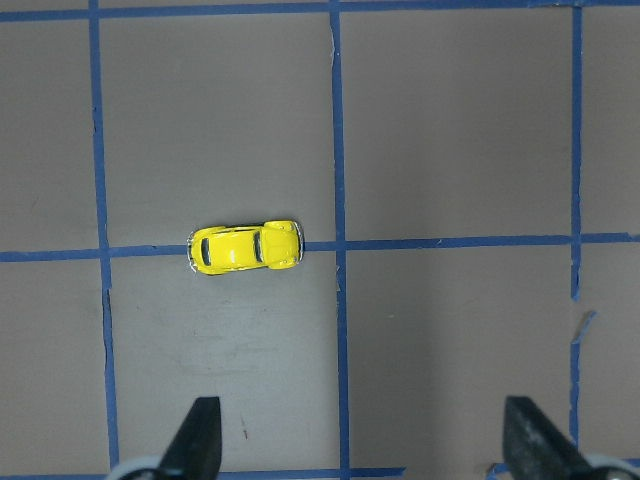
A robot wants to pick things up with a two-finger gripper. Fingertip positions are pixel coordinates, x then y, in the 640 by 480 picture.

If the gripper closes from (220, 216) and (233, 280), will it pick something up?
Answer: Yes

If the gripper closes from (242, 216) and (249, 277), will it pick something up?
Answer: Yes

